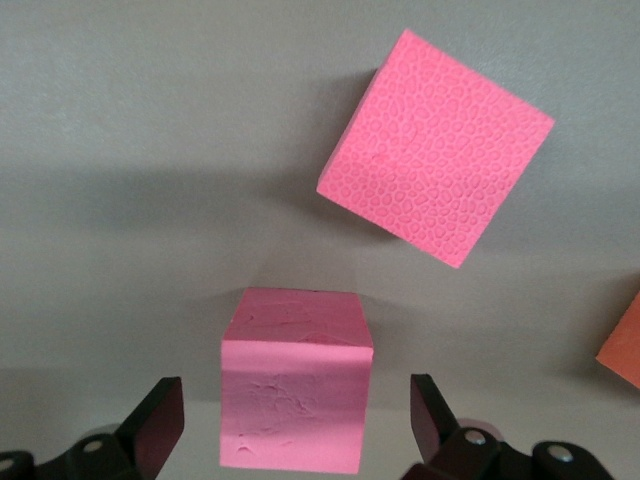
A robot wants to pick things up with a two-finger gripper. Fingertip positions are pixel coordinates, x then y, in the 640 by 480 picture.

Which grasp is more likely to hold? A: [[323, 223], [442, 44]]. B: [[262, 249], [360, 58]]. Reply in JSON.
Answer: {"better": "A", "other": "finger_hits_object"}

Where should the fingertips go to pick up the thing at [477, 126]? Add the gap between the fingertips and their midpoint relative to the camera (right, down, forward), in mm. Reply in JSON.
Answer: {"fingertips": [[370, 251], [481, 64]], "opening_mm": 87, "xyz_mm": [42, -33, 160]}

